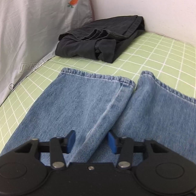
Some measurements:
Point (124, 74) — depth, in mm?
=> 239mm, roughly.
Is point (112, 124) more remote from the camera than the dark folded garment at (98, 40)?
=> no
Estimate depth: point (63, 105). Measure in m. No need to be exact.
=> Close to 0.19m.
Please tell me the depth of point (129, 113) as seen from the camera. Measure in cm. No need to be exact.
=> Somewhere near 16cm.
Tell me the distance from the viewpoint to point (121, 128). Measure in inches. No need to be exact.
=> 6in.
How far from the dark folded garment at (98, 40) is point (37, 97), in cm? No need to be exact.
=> ~22cm
